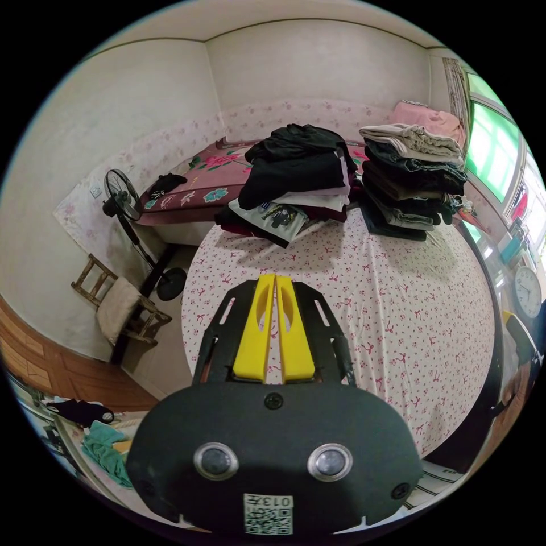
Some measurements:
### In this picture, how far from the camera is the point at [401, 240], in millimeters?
approx. 475 mm

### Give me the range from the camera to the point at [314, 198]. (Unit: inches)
approx. 16.7 in

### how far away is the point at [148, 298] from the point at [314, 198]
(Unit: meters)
approx. 1.809 m

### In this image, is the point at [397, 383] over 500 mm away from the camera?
no

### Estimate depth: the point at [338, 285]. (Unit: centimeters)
approx. 41.3 cm

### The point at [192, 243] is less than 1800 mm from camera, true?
yes

